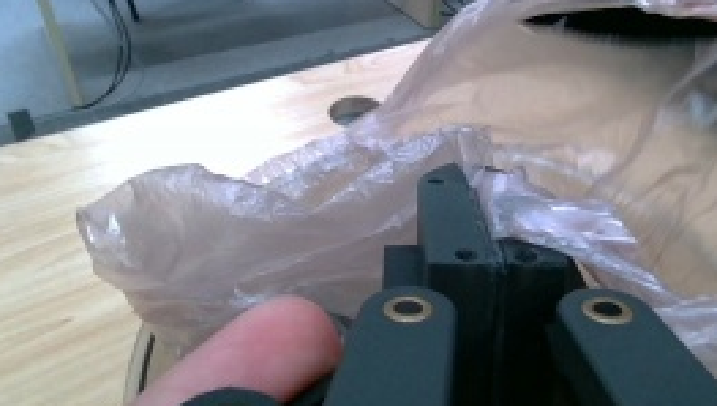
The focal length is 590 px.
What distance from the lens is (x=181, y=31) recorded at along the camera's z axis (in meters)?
1.955

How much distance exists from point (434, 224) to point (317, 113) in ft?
1.387

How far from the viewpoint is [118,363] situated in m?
0.327

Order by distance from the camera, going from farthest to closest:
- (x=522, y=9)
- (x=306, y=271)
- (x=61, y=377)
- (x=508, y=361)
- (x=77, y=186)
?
(x=77, y=186) → (x=61, y=377) → (x=522, y=9) → (x=306, y=271) → (x=508, y=361)

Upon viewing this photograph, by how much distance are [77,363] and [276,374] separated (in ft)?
0.967

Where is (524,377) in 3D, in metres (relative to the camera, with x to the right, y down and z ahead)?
(0.024, 0.025, 0.082)

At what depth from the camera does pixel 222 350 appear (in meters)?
0.077

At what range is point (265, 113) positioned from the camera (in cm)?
50.4

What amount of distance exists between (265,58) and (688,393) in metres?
1.859

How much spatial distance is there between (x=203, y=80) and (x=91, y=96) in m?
0.290

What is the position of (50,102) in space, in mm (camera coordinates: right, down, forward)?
(-799, -266, 1617)

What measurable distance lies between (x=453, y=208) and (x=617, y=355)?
4.3 cm

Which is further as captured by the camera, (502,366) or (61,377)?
(61,377)

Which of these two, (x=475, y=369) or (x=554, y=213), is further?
(x=554, y=213)

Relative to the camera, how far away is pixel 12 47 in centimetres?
183.0

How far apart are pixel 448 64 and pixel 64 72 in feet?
5.297

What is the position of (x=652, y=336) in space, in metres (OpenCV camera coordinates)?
(0.034, 0.015, 0.065)

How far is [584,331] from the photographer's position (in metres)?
0.067

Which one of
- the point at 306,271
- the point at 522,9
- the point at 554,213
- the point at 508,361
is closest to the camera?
the point at 508,361

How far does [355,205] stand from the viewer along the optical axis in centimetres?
15.1

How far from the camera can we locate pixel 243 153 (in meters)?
0.461

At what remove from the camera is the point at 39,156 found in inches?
17.97
